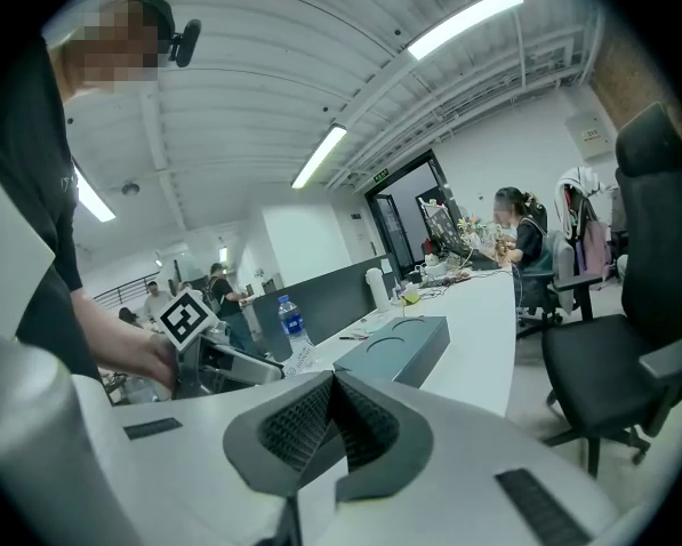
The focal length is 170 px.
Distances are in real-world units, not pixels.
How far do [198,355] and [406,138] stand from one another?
12.794ft

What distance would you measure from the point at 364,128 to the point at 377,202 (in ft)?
6.767

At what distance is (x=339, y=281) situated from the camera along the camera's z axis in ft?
2.401

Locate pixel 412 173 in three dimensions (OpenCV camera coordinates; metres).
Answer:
(1.596, -2.233, 3.432)

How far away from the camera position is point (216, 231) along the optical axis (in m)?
3.079

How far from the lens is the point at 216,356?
16.8 cm

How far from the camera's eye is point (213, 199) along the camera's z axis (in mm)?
2343

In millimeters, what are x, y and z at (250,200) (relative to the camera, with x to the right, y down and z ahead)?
(-1561, -1286, 2702)

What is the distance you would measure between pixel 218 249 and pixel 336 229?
8.154ft

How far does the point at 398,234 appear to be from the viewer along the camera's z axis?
13.869 feet

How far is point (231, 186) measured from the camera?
232.4cm

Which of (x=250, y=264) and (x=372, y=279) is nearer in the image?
(x=372, y=279)

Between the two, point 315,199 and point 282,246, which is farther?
point 315,199

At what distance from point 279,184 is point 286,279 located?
1.713 meters

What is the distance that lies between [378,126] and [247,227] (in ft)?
9.674

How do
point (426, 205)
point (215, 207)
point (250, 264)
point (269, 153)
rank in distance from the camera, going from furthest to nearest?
point (250, 264)
point (215, 207)
point (269, 153)
point (426, 205)

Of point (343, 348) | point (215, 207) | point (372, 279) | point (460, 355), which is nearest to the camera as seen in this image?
point (460, 355)

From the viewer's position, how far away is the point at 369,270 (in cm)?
80.3

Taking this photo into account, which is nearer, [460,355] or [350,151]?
[460,355]

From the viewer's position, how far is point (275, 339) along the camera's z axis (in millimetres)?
525

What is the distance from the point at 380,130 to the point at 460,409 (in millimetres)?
3361

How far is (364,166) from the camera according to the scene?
325.3cm

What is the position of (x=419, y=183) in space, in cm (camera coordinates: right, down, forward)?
(172.4, -197.9, 341.1)
